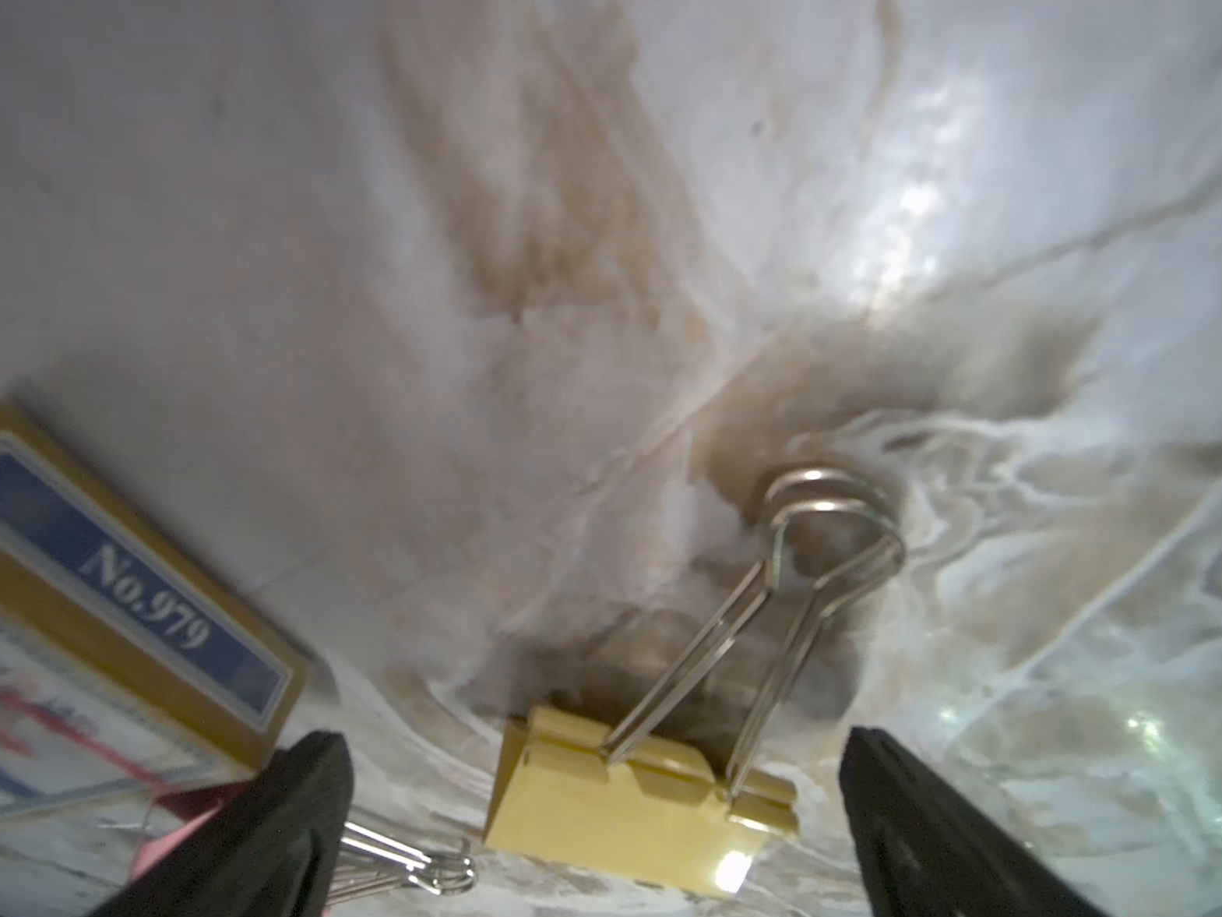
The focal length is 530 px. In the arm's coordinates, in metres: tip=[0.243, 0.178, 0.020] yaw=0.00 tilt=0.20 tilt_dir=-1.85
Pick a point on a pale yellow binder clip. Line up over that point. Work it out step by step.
Pale yellow binder clip: pixel (613, 800)
Spot straight below the gripper: (602, 757)
Error right in the image ≈ 0.003 m
Error up in the image ≈ 0.000 m
Image right, in the arm's axes = (cos(yaw), sin(yaw)) = (cos(0.00), sin(0.00)) = (1.000, 0.000)
Image up, in the arm's axes = (-sin(yaw), cos(yaw)) = (0.000, 1.000)
Move = error right × image right + error up × image up = 0.003 × (1.000, 0.000) + 0.000 × (0.000, 1.000) = (0.003, 0.000) m
Goal = tip + move = (0.243, 0.178) + (0.003, 0.000) = (0.246, 0.178) m
Distance to move = √(0.003² + 0.000²) = 0.003 m
Lined up before the move (within 0.02 m)? 0.003 < 0.02, so yes
